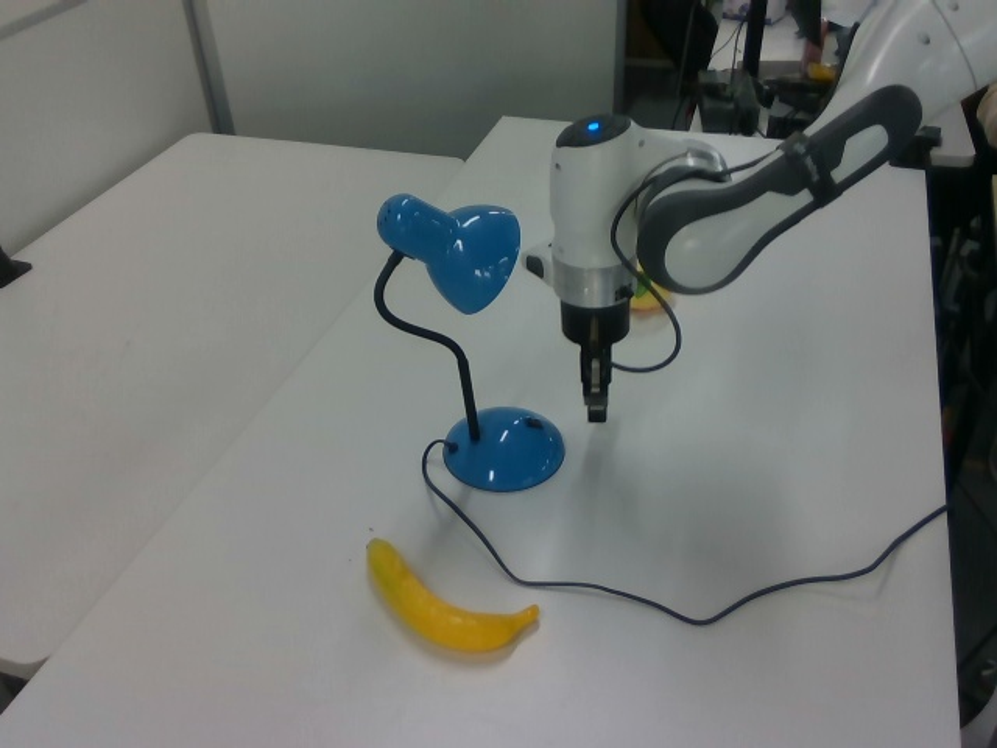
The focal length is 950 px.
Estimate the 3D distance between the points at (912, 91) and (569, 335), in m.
0.40
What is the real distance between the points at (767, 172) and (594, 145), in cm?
15.6
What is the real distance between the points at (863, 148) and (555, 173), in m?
0.27
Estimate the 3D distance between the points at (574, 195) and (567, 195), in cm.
0.7
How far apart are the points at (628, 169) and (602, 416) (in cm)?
31.1
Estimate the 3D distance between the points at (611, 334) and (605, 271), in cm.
8.2
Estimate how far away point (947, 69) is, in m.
0.78
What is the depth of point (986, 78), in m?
0.80
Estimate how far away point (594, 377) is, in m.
1.00
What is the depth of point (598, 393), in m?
1.00
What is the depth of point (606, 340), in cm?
98.7
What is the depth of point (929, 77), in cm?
78.2
